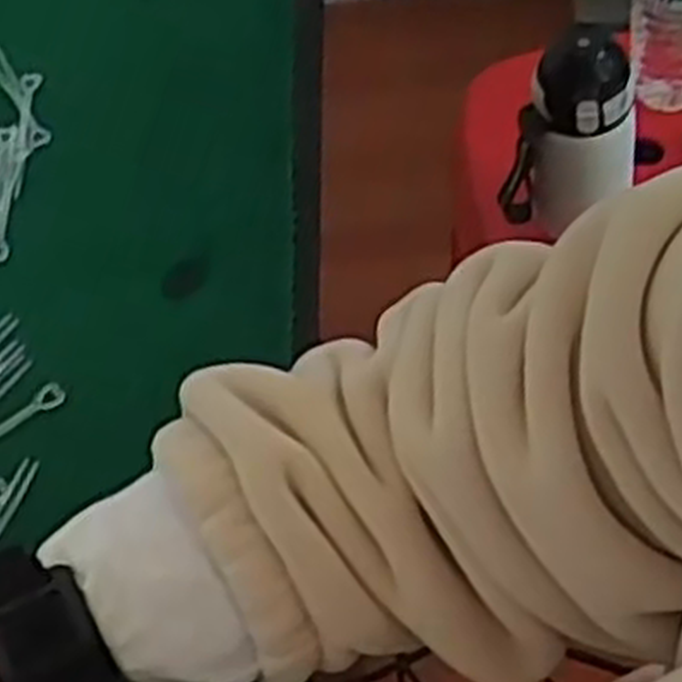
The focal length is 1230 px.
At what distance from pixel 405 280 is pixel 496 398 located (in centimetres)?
111.0

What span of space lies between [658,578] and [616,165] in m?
0.565

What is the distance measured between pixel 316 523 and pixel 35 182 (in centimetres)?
29.0

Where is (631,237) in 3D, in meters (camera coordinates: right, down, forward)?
(0.086, -0.031, 0.360)

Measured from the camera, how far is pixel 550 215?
0.915 meters

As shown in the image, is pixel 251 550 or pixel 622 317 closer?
pixel 622 317

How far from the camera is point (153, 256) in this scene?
597 mm

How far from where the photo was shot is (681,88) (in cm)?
94.6

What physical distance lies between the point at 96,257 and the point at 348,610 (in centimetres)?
25.4

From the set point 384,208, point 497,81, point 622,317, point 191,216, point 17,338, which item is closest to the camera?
point 622,317

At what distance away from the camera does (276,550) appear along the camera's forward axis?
0.404 metres

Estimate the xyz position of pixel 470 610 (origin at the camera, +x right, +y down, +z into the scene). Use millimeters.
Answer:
(45, 93, 423)

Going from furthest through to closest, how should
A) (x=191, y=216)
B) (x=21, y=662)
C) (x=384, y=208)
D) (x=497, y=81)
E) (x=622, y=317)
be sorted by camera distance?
(x=384, y=208)
(x=497, y=81)
(x=191, y=216)
(x=21, y=662)
(x=622, y=317)

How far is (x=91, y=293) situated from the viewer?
580 millimetres

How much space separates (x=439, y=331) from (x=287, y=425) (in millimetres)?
61

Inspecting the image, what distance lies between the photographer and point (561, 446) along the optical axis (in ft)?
1.199

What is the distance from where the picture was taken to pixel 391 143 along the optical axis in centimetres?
163.7

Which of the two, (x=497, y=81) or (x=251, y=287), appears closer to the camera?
(x=251, y=287)

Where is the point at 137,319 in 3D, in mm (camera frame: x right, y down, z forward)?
(-93, -10, 566)

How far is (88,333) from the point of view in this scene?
56.0 centimetres

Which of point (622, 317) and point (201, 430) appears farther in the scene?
point (201, 430)

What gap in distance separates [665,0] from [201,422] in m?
0.594

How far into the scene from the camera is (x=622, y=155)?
2.892 ft
